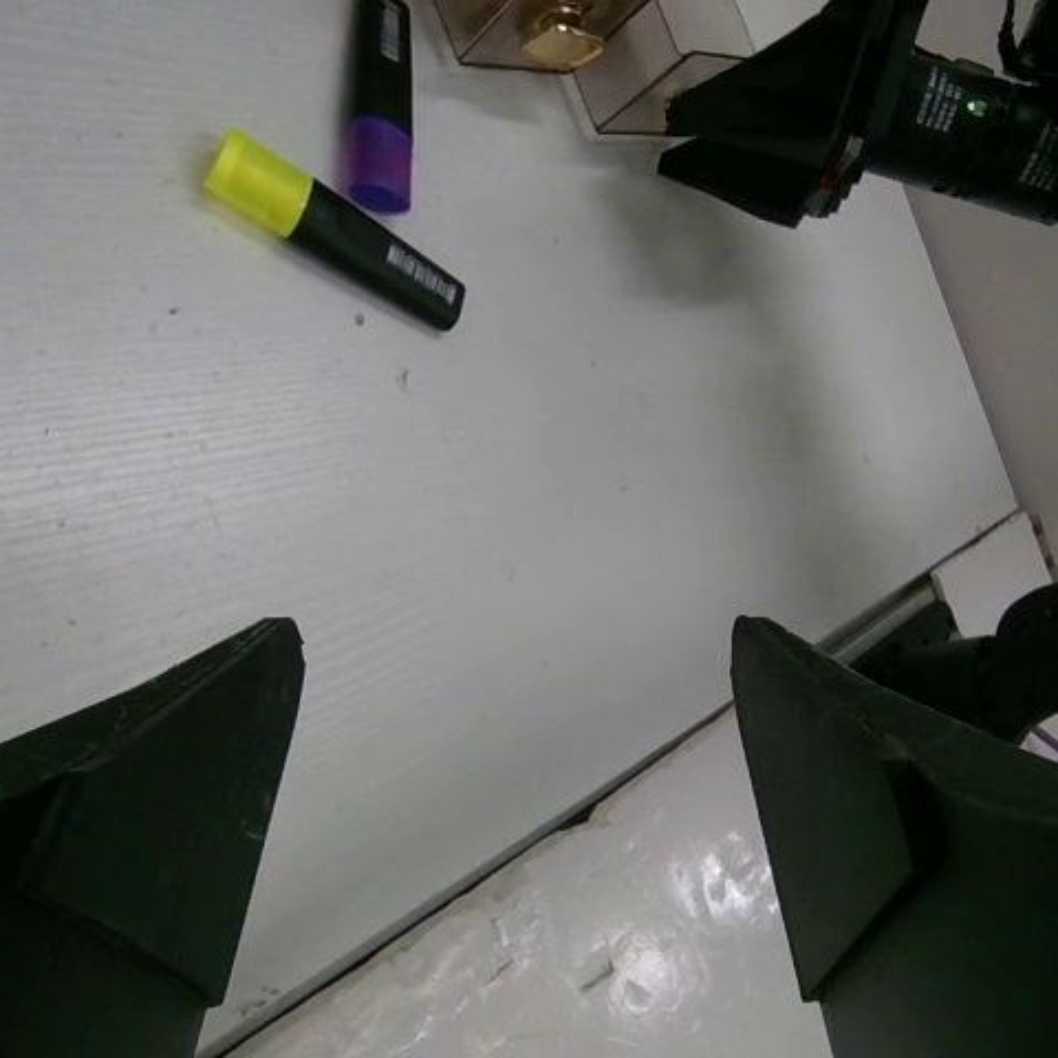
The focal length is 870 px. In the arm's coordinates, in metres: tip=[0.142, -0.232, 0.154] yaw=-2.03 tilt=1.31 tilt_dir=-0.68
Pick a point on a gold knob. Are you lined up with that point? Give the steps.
Gold knob: at (560, 45)
Going straight down, the gripper lands at: (211, 726)
Offset right in the image: about 0.106 m
Offset up in the image: about 0.310 m
Image right, in the arm's axes = (cos(yaw), sin(yaw)) = (cos(-2.03), sin(-2.03)) = (-0.443, -0.896)
Image up, in the arm's axes = (-sin(yaw), cos(yaw)) = (0.896, -0.443)
Move = offset right * image right + offset up * image up = 0.106 * (-0.443, -0.896) + 0.310 * (0.896, -0.443) = (0.231, -0.232) m
Target = tip + move = (0.142, -0.232) + (0.231, -0.232) = (0.373, -0.464) m
Length of the move = sqrt(0.231^2 + (-0.232)^2) = 0.327 m
Lined up (within 0.02 m)? 0.327 >= 0.02, so no
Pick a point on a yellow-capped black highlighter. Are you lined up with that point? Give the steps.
Yellow-capped black highlighter: at (252, 177)
Going straight down, the gripper lands at: (211, 726)
Offset right in the image: about -0.015 m (measured in the arm's xy plane; from this camera angle, the point appears right of the landing spot)
Offset up in the image: about 0.182 m
Image right, in the arm's axes = (cos(yaw), sin(yaw)) = (cos(-2.03), sin(-2.03)) = (-0.443, -0.896)
Image up, in the arm's axes = (-sin(yaw), cos(yaw)) = (0.896, -0.443)
Move = offset right * image right + offset up * image up = -0.015 * (-0.443, -0.896) + 0.182 * (0.896, -0.443) = (0.170, -0.067) m
Target = tip + move = (0.142, -0.232) + (0.170, -0.067) = (0.312, -0.299) m
Length of the move = sqrt(0.170^2 + (-0.067)^2) = 0.183 m
Lined up (within 0.02 m)? 0.183 >= 0.02, so no
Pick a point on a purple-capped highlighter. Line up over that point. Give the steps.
Purple-capped highlighter: at (384, 98)
Going straight down, the gripper lands at: (211, 726)
Offset right in the image: about 0.031 m
Offset up in the image: about 0.247 m
Image right, in the arm's axes = (cos(yaw), sin(yaw)) = (cos(-2.03), sin(-2.03)) = (-0.443, -0.896)
Image up, in the arm's axes = (-sin(yaw), cos(yaw)) = (0.896, -0.443)
Move = offset right * image right + offset up * image up = 0.031 * (-0.443, -0.896) + 0.247 * (0.896, -0.443) = (0.208, -0.137) m
Target = tip + move = (0.142, -0.232) + (0.208, -0.137) = (0.350, -0.369) m
Length of the move = sqrt(0.208^2 + (-0.137)^2) = 0.249 m
Lined up to begin with (within 0.02 m)? 0.249 >= 0.02, so no
